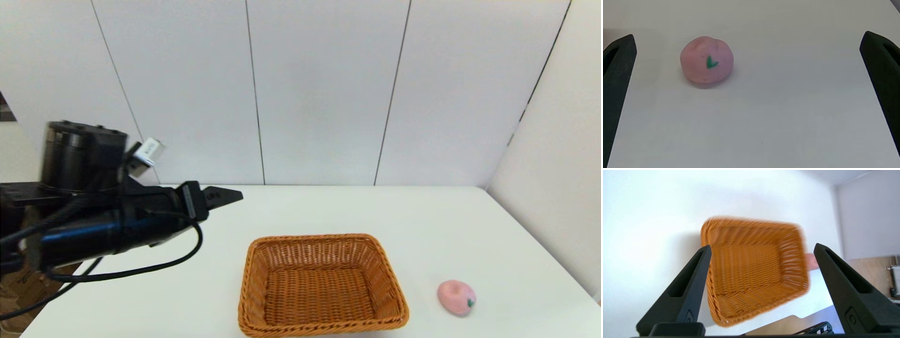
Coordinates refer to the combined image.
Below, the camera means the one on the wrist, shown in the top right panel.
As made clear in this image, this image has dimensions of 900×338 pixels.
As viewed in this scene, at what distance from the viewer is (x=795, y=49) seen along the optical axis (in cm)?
40.0

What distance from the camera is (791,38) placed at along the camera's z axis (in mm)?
418

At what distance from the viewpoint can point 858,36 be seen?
425 millimetres

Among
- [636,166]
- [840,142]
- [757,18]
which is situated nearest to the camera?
[636,166]

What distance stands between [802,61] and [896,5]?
0.872 feet

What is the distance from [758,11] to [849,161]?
0.266 meters

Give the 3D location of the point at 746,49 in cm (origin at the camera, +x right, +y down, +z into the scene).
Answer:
(-0.8, -4.7, 39.6)

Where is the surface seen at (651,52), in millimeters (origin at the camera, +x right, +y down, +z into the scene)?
(-135, -42, 384)

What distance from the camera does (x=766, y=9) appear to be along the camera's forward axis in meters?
0.466

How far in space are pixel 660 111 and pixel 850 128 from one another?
19.8cm

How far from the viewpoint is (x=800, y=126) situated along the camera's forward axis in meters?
0.313

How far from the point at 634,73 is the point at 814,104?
0.710 feet

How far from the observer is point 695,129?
304mm

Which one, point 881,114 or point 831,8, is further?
point 831,8

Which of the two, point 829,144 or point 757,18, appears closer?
point 829,144

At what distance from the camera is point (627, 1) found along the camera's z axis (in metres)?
0.472

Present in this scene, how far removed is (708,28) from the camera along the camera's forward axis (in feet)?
1.401
